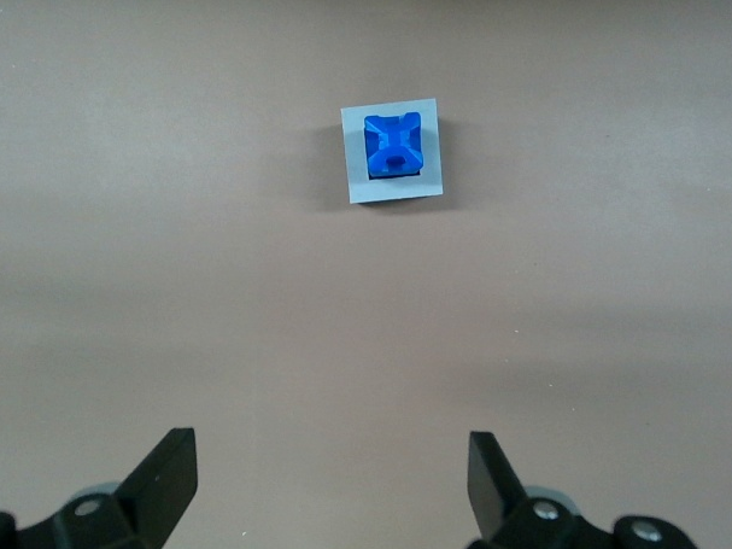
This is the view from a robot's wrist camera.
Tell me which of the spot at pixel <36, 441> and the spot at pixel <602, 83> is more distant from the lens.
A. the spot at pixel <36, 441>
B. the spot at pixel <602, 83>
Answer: A
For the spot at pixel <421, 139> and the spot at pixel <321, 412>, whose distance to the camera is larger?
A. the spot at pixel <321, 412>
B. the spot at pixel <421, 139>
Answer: A
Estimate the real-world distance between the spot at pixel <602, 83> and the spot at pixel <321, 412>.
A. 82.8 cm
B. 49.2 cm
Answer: B
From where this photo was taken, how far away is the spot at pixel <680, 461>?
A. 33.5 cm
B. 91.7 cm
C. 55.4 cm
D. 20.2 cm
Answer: C
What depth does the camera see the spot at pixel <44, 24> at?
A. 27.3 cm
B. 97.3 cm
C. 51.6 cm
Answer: C
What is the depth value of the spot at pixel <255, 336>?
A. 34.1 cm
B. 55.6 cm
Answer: B
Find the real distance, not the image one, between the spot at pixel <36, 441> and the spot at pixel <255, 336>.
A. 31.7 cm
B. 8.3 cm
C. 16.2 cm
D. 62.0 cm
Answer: A
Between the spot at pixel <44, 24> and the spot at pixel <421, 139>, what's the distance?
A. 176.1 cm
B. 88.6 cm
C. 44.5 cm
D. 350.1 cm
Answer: C
